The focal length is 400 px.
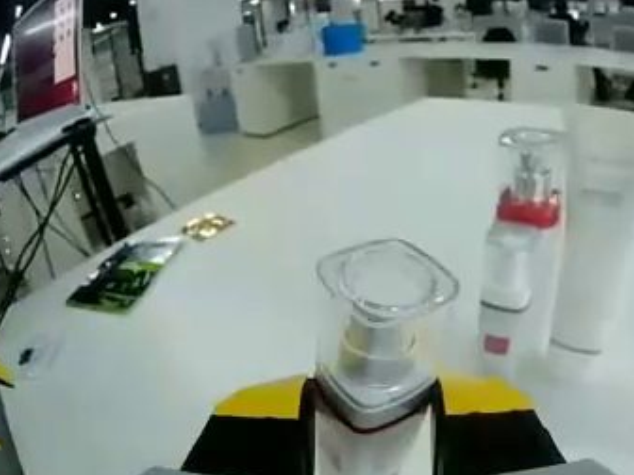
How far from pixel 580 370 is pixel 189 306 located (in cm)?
35.2

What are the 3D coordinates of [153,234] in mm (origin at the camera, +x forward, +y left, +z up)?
(552, 240, 0)

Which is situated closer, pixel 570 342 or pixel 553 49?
pixel 570 342

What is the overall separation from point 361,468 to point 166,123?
2.113m

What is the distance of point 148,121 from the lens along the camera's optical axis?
6.129 feet

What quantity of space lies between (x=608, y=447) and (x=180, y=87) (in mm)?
4865

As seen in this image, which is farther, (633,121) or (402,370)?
(633,121)

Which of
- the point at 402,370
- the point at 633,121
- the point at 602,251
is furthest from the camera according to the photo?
the point at 602,251

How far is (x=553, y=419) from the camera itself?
0.203m

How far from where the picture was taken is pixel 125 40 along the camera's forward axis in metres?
4.724

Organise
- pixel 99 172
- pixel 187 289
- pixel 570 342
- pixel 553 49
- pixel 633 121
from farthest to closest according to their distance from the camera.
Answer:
pixel 553 49 → pixel 99 172 → pixel 187 289 → pixel 570 342 → pixel 633 121

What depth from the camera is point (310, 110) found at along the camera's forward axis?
3959 mm

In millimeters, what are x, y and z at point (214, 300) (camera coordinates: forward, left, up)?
(392, 104, -64)

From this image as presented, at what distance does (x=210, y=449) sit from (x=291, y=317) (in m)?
0.279

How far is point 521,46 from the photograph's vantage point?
8.525 ft

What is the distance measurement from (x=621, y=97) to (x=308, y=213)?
164.80 inches

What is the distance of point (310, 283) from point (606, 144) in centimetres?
29.2

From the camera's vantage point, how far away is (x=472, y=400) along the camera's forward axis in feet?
0.278

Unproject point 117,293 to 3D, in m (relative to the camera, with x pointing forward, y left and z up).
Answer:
(0.424, 0.234, -0.068)

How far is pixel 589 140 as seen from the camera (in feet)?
0.513

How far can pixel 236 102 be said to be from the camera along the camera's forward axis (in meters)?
3.743

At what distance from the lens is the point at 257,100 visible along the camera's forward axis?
11.938ft

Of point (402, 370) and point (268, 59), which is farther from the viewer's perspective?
point (268, 59)
